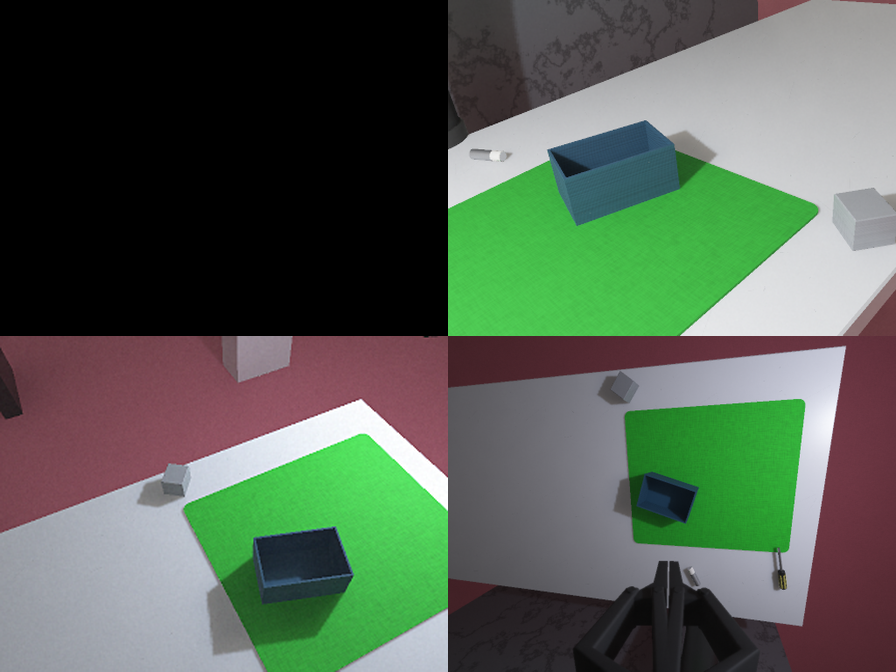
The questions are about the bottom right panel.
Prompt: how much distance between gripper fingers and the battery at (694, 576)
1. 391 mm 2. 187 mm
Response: 1

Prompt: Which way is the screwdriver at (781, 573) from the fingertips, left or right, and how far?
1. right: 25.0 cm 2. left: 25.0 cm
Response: 1

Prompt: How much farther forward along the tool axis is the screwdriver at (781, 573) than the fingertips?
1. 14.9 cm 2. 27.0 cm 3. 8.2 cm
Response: 2

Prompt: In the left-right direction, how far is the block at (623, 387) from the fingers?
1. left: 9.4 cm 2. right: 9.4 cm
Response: 1

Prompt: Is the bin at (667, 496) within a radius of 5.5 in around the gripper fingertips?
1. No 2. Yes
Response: 1

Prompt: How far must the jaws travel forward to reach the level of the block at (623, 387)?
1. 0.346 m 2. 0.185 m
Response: 1

